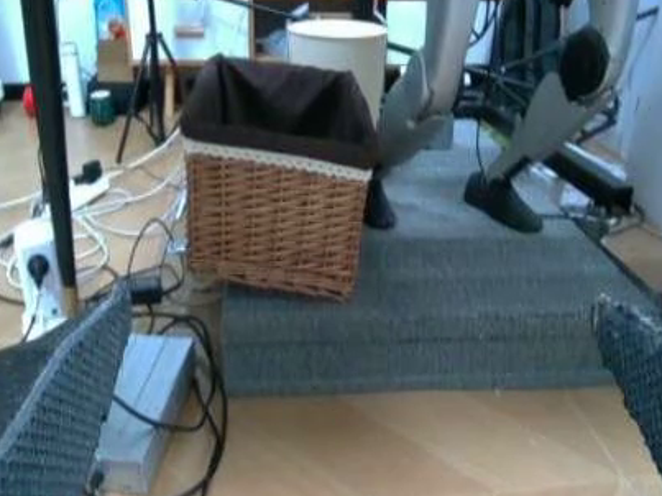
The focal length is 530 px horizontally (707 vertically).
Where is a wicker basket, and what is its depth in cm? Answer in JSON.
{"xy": [273, 215], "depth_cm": 87.6}
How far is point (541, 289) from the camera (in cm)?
97.2
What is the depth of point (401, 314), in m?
0.907
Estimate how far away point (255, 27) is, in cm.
214.2
